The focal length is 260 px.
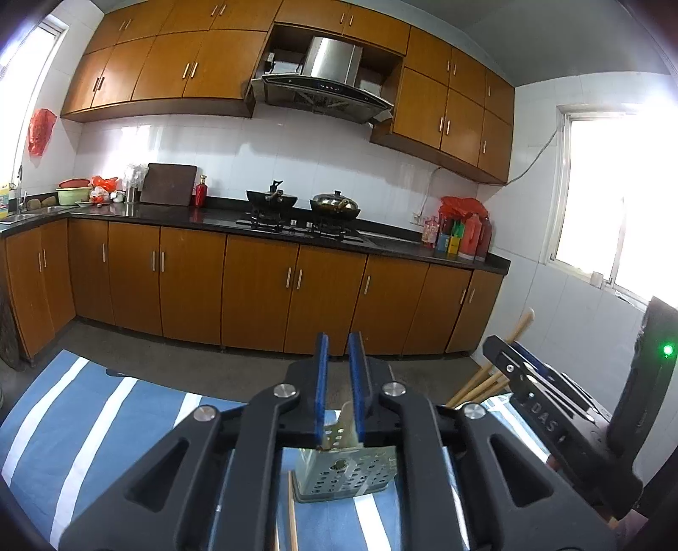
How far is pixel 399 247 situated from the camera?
1.592 metres

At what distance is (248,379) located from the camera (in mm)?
1253

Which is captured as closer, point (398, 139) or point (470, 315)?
point (398, 139)

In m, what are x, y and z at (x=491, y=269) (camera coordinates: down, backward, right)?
(-0.049, -1.651, 1.112)

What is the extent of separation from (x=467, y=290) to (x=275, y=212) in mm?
1352

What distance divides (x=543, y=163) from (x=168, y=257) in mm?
2510

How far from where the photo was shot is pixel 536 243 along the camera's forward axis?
143.6 centimetres

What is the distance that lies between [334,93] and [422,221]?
1.227 m

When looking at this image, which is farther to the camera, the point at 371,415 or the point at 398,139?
the point at 398,139

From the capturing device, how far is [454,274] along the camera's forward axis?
1577 millimetres

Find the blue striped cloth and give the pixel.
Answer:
(127, 424)

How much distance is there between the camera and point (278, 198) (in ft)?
4.351

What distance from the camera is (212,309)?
1.292m

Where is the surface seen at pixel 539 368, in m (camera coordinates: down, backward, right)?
(0.073, -0.149, 0.158)

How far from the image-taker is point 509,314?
1.619m

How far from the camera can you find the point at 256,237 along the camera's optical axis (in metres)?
1.237

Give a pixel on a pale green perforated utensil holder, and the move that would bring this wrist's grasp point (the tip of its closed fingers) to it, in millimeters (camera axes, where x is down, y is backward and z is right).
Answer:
(345, 471), offset (169, -86, 9)

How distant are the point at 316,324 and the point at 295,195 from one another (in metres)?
0.900

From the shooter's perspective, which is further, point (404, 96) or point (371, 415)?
point (404, 96)
